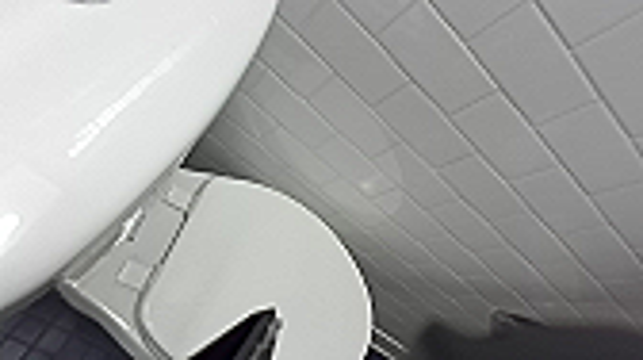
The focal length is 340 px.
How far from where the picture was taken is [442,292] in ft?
2.784

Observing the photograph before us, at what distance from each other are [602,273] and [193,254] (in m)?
0.711

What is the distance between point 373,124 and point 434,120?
9.2 cm

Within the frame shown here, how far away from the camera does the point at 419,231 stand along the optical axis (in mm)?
697

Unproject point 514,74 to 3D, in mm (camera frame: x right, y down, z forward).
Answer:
(236, -137, 408)

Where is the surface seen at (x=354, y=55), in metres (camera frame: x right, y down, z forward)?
(0.050, -0.181, 0.461)

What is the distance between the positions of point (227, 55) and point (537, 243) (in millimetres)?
614

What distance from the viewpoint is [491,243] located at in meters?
0.647

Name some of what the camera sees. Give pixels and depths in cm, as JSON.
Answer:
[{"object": "lid", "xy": [269, 258], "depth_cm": 62.9}]

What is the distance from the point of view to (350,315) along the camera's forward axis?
0.698 m

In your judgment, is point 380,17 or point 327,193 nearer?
point 380,17

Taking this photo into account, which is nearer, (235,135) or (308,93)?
(308,93)

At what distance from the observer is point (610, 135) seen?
16.62 inches

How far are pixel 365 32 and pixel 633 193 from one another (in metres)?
0.429

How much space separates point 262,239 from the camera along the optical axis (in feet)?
2.078

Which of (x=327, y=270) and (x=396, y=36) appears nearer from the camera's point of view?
(x=396, y=36)

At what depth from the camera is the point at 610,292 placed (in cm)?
63.9

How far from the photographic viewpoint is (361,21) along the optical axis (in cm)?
42.4
